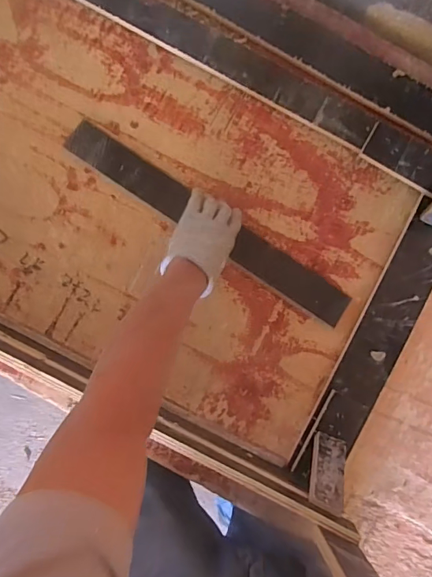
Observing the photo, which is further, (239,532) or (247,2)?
(239,532)

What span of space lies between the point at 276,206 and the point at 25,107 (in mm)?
442

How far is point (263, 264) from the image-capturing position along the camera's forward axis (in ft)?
2.35

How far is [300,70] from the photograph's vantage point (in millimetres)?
715

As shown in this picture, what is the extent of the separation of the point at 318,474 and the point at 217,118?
1.882 feet

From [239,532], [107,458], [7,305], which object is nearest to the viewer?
[107,458]

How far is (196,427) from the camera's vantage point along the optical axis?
677 millimetres

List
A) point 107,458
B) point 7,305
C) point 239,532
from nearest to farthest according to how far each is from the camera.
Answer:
1. point 107,458
2. point 7,305
3. point 239,532

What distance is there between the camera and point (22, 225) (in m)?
0.71

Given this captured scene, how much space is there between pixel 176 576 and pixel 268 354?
340 mm

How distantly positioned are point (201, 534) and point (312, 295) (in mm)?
395

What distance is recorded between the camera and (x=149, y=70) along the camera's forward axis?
72.6cm

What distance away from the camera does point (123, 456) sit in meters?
0.30

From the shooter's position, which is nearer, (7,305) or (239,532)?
(7,305)

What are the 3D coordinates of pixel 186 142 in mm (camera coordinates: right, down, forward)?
(-48, -239, 726)

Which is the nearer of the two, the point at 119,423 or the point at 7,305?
the point at 119,423

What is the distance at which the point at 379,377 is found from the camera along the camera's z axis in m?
0.70

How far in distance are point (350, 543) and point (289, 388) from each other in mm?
236

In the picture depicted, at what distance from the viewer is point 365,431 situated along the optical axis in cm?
71.9

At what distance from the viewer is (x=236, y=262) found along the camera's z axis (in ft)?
2.35

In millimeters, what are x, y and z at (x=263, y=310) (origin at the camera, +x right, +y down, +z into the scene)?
(78, 37, 720)

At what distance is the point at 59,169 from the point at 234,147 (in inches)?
11.40

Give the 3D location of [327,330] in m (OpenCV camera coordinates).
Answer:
(0.182, 0.069, 0.717)
